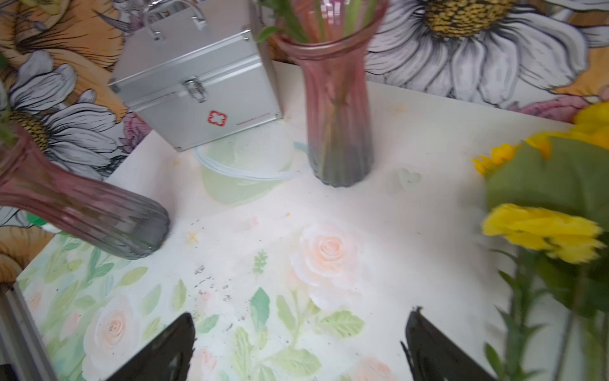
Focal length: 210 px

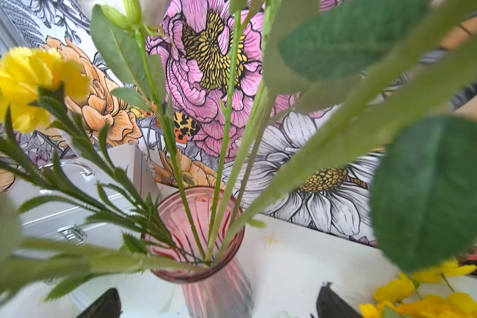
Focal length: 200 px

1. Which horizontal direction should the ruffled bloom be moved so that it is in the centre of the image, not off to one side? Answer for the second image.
right
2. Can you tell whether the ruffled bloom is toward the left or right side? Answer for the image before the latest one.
right
